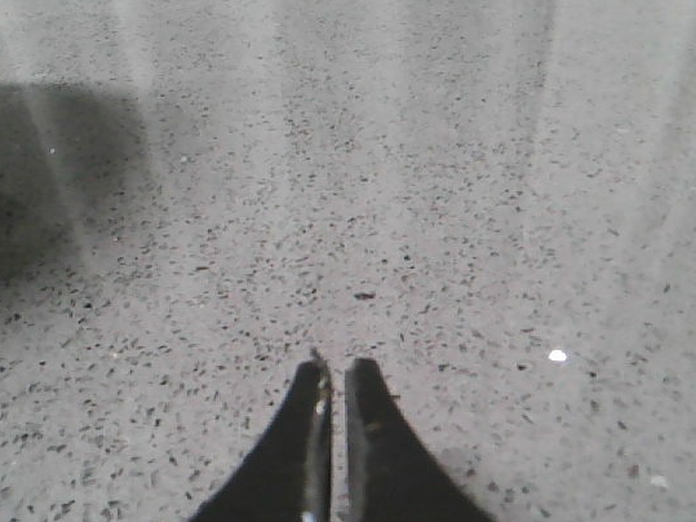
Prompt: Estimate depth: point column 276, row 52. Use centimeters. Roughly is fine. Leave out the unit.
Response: 34

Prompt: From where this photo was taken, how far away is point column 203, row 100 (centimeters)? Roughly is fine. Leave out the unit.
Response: 30

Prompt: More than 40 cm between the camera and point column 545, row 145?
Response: no

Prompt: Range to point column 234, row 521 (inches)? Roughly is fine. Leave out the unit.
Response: 3

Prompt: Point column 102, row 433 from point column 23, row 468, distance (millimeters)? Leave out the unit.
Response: 18

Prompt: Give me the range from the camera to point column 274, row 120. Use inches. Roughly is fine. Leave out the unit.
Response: 11

